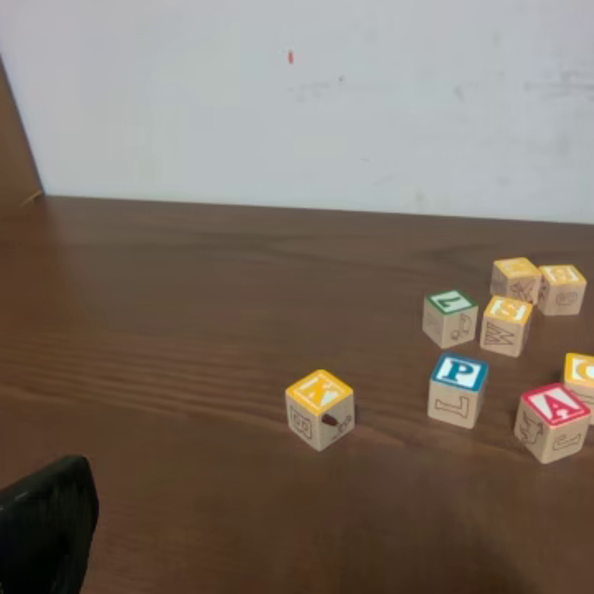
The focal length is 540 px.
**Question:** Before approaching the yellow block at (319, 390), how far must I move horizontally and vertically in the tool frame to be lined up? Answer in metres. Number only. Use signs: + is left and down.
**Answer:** [0.018, 0.117]

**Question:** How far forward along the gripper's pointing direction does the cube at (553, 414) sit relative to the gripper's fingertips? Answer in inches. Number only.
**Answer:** 6.6

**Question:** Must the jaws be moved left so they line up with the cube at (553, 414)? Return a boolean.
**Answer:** false

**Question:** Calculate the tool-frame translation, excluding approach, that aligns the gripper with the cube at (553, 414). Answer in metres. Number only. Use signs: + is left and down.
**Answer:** [-0.113, 0.117]

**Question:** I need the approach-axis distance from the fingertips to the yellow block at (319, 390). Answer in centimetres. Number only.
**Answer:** 19.1

